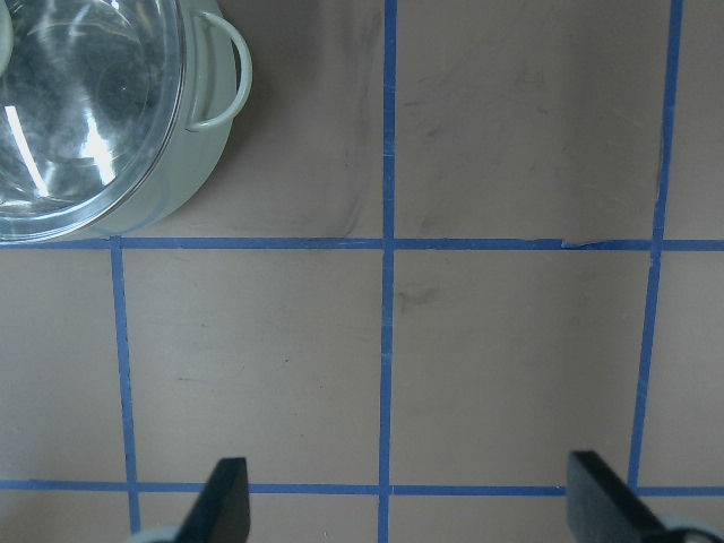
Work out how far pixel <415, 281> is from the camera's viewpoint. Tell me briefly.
In camera coordinates, pixel <415, 281> has a depth of 47.0 cm.

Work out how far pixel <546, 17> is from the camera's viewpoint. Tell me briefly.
In camera coordinates, pixel <546, 17> has a depth of 43.2 cm.

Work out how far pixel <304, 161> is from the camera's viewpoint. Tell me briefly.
In camera coordinates, pixel <304, 161> has a depth of 45.4 cm.

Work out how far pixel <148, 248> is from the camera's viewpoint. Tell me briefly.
In camera coordinates, pixel <148, 248> has a depth of 46.7 cm.

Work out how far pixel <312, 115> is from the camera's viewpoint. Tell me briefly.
In camera coordinates, pixel <312, 115> has a depth of 44.7 cm.

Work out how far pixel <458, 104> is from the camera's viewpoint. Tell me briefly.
In camera coordinates, pixel <458, 104> has a depth of 44.5 cm.

